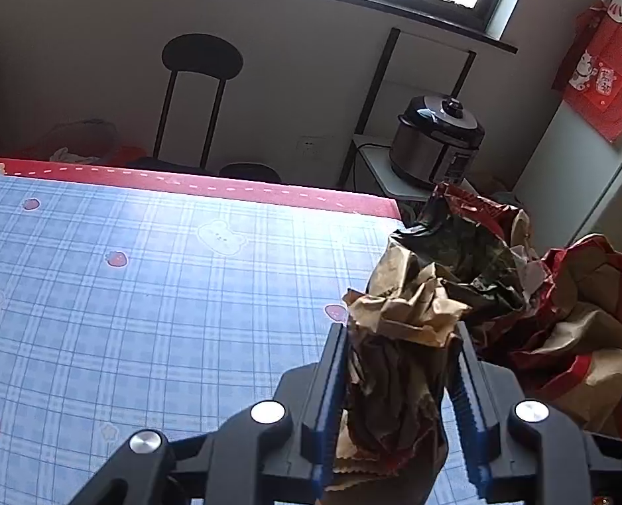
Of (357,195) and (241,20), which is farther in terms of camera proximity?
(241,20)

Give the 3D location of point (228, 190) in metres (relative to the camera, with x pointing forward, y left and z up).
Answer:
(0.601, 0.126, 0.091)

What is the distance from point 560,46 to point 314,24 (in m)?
1.076

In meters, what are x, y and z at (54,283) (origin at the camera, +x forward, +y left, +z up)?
(0.412, 0.307, -0.038)

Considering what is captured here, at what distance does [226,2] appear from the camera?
1.079 meters

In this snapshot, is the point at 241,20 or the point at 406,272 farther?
the point at 241,20

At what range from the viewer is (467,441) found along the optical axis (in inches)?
2.91

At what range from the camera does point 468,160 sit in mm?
1232

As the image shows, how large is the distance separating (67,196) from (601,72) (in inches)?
67.81

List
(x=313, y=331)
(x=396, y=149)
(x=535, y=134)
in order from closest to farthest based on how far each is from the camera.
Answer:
(x=313, y=331)
(x=396, y=149)
(x=535, y=134)

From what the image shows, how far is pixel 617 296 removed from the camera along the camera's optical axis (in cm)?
14.6

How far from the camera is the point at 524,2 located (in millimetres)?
1221

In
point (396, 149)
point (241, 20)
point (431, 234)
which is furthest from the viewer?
point (396, 149)

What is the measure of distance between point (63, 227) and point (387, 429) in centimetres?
51.9

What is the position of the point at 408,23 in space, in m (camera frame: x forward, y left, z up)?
(1.244, -0.308, 0.805)

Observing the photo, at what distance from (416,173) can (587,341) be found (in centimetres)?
121.1

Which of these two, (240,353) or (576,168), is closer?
(240,353)

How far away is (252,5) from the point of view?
110.7 centimetres

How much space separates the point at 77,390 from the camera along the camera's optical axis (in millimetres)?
334

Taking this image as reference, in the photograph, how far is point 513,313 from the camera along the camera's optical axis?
0.132 metres

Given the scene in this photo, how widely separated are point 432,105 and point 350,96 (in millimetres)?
339

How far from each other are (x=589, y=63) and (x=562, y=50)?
7.27 inches

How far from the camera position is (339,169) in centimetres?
166.2
